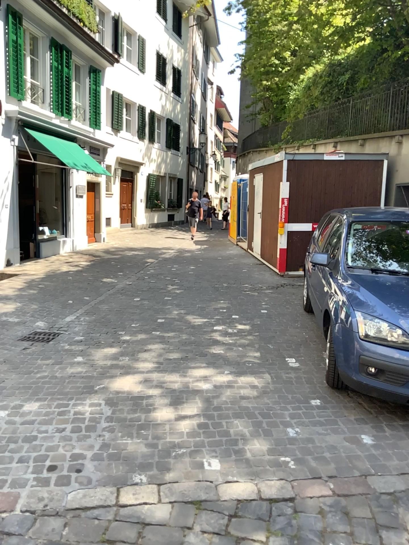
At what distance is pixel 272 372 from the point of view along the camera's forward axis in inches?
159

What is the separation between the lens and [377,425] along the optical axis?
314 centimetres

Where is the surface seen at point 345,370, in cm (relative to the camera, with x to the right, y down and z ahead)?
(101, 72, 329)

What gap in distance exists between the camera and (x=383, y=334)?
3.25 metres

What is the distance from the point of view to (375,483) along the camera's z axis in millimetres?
2527

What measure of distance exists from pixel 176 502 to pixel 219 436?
2.25 feet

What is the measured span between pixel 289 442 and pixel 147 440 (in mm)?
913

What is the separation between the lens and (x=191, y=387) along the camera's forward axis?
3691 millimetres

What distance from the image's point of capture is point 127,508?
2.26 meters

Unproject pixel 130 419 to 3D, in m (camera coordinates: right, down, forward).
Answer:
(-0.52, 1.03, 3.14)

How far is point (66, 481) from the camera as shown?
97.0 inches

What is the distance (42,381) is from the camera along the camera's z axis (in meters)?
3.79

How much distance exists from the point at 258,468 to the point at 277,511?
0.36m

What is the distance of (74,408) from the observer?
10.8 ft

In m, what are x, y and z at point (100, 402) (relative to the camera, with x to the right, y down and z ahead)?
(-0.79, 0.99, 3.40)
